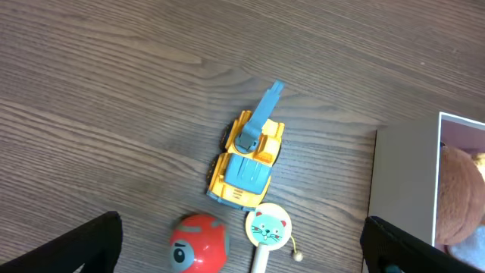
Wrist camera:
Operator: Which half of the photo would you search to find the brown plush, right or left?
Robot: right
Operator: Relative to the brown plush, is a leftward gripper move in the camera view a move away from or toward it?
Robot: away from
